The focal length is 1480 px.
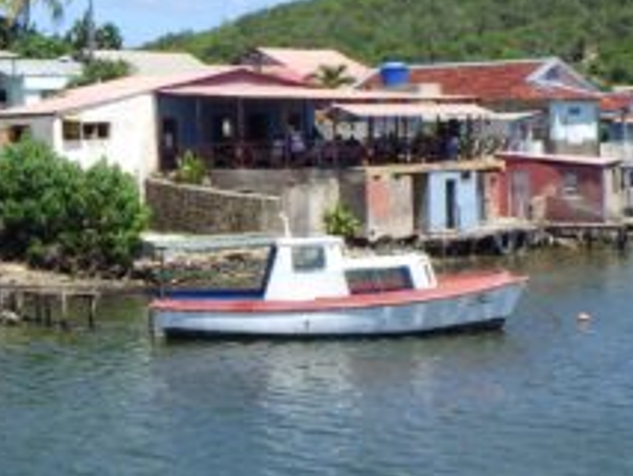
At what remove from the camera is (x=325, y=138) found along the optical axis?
63.7 meters

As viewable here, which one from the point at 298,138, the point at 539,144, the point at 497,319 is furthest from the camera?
the point at 539,144

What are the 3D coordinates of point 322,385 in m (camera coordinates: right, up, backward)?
(0.11, -3.35, -34.34)

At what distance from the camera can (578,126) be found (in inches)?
2956

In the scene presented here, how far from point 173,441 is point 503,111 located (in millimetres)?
49725

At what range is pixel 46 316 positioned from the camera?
135 ft

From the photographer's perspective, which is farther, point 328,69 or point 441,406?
point 328,69

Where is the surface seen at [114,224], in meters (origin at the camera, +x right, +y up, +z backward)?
(-6.50, 0.42, -47.56)

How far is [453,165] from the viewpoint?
2421 inches

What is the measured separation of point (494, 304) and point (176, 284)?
11801 millimetres

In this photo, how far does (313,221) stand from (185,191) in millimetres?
4925

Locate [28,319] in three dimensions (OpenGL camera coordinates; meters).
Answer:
(-8.11, -2.33, -41.37)

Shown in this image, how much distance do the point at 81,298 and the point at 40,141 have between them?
11.8 meters

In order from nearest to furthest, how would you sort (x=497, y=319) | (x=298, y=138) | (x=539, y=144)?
1. (x=497, y=319)
2. (x=298, y=138)
3. (x=539, y=144)

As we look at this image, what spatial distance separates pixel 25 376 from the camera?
33.7m

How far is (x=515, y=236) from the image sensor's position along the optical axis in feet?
203

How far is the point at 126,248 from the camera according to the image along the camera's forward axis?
47.5m

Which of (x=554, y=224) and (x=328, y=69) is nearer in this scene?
(x=554, y=224)

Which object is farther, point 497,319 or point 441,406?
point 497,319

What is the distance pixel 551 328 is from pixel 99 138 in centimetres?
2157

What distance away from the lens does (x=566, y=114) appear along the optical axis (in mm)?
74453

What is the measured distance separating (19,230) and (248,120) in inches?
649

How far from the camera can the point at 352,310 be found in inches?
1565
